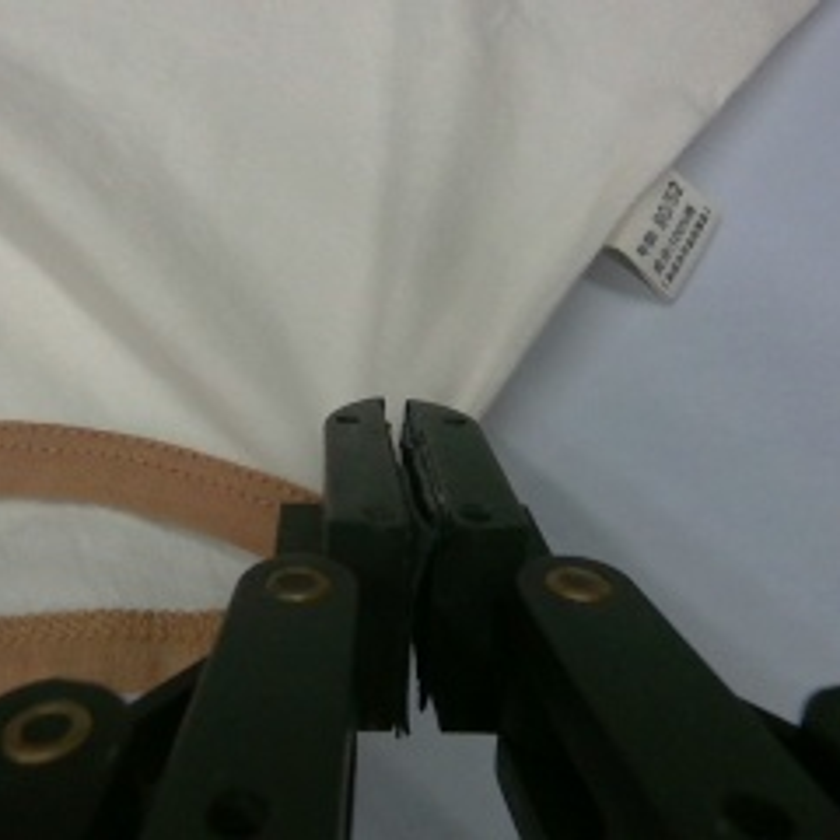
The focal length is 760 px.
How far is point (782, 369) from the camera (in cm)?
12.7
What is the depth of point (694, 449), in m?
0.12
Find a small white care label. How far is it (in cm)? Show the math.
Location: (663, 236)
Endpoints: (634, 210), (698, 258)
Span in pixels = sqrt((698 - 634)^2 + (258 - 210)^2) = 80 px
True span ≈ 1.4 cm
Distance from the camera = focal length * true span / span in pixels = 760 * 1.4 / 80 = 13.3 cm
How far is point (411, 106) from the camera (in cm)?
14.7
